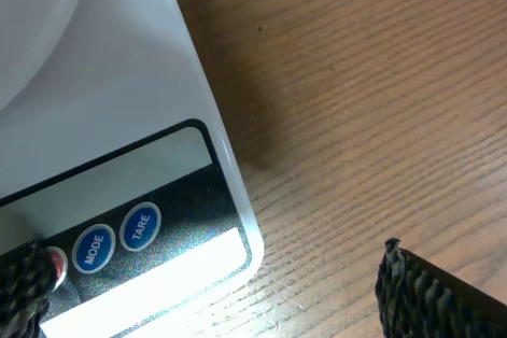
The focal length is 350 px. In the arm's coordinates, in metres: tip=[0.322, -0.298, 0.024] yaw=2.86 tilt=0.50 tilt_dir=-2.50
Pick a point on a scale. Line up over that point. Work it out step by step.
Scale: pixel (72, 156)
Spot straight below the gripper: (199, 248)
Gap right in the image ≈ -0.037 m
Gap up in the image ≈ 0.030 m
Image right, in the arm's axes = (cos(yaw), sin(yaw)) = (cos(2.86), sin(2.86)) = (-0.961, 0.278)
Image up, in the arm's axes = (-sin(yaw), cos(yaw)) = (-0.278, -0.961)
Move = gap right * image right + gap up * image up = -0.037 * (-0.961, 0.278) + 0.030 * (-0.278, -0.961) = (0.027, -0.039) m
New position = tip + move = (0.322, -0.298) + (0.027, -0.039) = (0.349, -0.337) m
Distance to move = sqrt(0.027^2 + (-0.039)^2) = 0.047 m
Lined up to begin with (within 0.02 m)? 0.047 >= 0.02, so no
